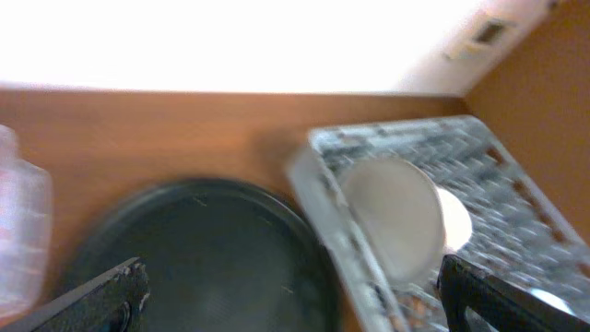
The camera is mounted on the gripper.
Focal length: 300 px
**Let me know the depth of the point at column 92, row 252. [inches] Just the number.**
14.8

**how far away is the point at column 142, row 116 from the camera in this shot
[inches] Just the number.**
20.6

**From this vantage point, how far off is the point at column 64, row 184? [inches] Just the number.**
16.4

**So which is further, the point at column 19, row 215 or the point at column 123, row 101?**
point at column 123, row 101

**How far is the point at column 276, row 64 from me, looking through this camera? [inches] Just the number.**
24.1

**Say the depth of the point at column 92, row 308. [inches] Just the number.**
2.8

